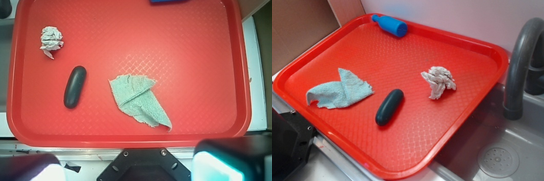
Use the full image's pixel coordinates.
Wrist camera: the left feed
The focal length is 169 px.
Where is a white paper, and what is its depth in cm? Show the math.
Location: (51, 40)
Edges: (43, 51), (58, 29)
Apparent size = sqrt((58 - 43)**2 + (51 - 29)**2) = 27 px
Real size ~ 5.2 cm
Distance from the camera = focal length * real size / apparent size = 169 * 5.2 / 27 = 32.5 cm
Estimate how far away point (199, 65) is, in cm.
33.7
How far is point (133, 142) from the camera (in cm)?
30.0
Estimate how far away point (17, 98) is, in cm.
31.7
